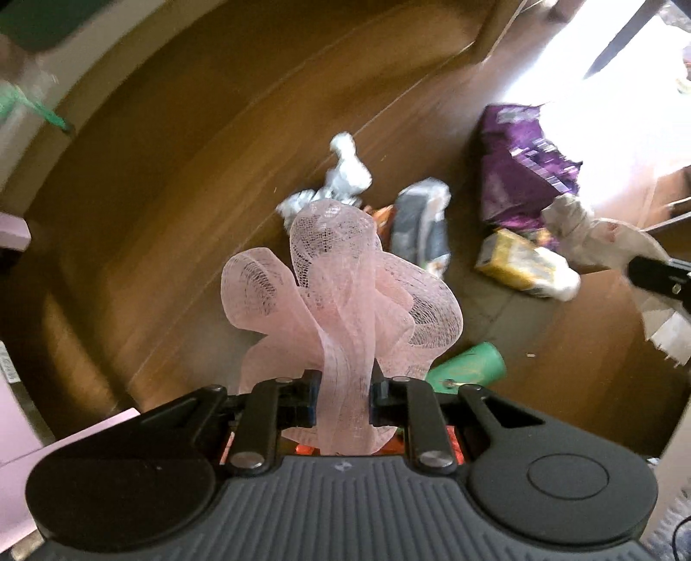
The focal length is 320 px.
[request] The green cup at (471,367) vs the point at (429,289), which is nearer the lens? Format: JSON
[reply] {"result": "point at (429,289)"}
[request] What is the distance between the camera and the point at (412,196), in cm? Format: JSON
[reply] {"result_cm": 31.8}
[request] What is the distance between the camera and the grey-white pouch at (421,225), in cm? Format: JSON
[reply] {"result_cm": 31.1}
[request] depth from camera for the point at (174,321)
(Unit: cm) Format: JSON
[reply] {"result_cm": 36.5}
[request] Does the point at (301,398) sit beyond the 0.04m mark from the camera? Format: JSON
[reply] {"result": true}
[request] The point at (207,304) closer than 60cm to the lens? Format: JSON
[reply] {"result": true}
